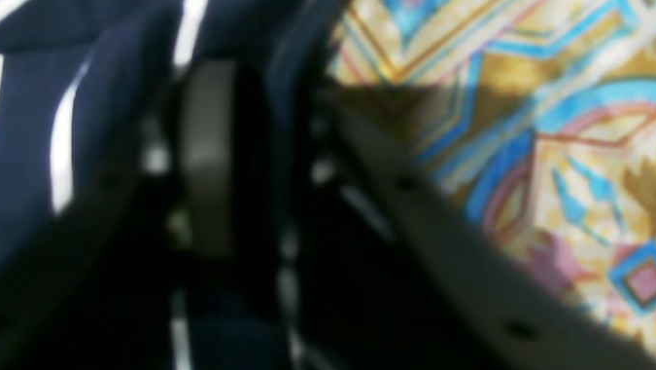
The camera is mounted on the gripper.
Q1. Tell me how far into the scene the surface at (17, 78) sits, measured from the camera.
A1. about 97 mm

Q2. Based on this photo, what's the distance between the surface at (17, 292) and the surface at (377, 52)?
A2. about 83 mm

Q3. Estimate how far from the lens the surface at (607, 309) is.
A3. about 132 mm

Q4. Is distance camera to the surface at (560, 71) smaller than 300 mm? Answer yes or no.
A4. yes

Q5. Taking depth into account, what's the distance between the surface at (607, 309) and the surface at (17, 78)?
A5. about 137 mm

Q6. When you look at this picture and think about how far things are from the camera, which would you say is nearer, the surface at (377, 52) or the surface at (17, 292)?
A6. the surface at (17, 292)

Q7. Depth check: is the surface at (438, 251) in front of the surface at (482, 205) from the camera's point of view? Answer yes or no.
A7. yes

